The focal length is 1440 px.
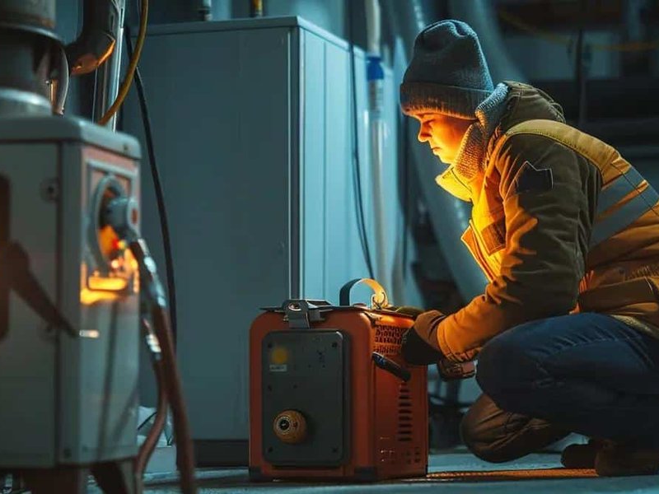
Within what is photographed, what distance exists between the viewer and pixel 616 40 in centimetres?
553

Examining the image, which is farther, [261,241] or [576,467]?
[261,241]

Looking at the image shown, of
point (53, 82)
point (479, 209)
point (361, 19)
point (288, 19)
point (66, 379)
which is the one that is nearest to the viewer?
point (66, 379)

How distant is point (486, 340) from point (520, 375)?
0.32 ft

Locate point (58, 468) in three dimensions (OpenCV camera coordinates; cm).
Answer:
(-36, 29, 194)

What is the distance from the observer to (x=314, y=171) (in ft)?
12.8

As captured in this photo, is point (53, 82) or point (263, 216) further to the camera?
point (263, 216)

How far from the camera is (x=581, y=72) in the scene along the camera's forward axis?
5.26m

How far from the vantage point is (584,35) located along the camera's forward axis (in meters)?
5.52

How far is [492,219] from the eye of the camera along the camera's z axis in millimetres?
2892

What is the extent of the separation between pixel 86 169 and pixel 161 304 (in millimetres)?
209

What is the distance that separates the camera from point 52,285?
193cm

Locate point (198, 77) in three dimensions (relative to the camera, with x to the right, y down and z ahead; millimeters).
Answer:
(-352, -454, 3888)

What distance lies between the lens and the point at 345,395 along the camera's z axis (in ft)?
9.21

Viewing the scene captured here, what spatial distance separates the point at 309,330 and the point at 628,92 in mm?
2711

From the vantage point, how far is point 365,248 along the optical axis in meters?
4.26

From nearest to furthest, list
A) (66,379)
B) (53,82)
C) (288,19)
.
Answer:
1. (66,379)
2. (53,82)
3. (288,19)

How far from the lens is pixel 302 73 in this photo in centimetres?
381

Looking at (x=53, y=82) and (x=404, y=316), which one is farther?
(x=404, y=316)

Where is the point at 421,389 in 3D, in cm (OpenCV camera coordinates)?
(19, 30, 299)

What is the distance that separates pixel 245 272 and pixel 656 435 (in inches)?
52.2

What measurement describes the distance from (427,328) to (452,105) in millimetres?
451

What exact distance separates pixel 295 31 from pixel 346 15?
2.40ft
